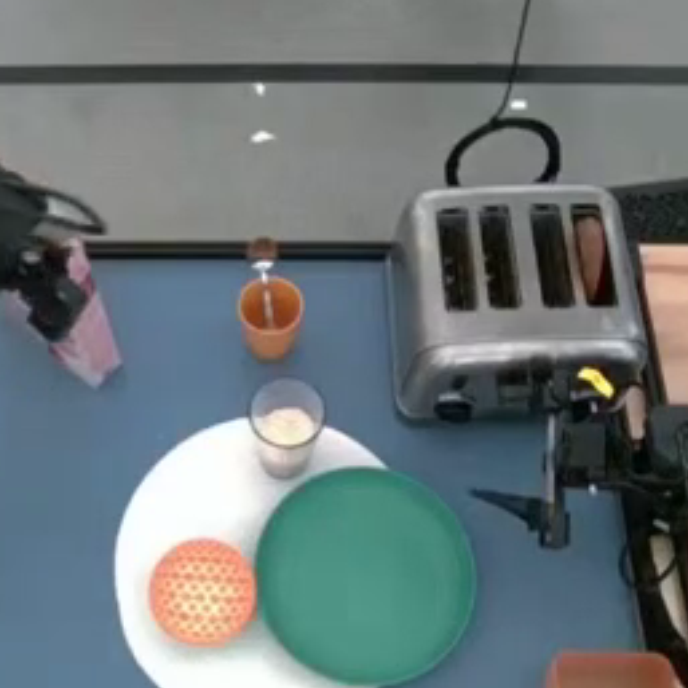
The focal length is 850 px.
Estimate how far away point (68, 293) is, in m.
0.709
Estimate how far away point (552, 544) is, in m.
0.843
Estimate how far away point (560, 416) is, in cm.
89.8
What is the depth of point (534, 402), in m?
0.888
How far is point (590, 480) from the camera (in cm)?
80.7
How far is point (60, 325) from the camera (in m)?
0.717
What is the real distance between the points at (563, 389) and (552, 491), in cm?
10.5
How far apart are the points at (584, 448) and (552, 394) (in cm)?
8.4
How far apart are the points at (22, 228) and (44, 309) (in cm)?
11.5
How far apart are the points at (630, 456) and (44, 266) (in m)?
0.596
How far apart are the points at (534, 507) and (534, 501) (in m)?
0.005
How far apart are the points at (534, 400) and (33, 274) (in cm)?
51.7
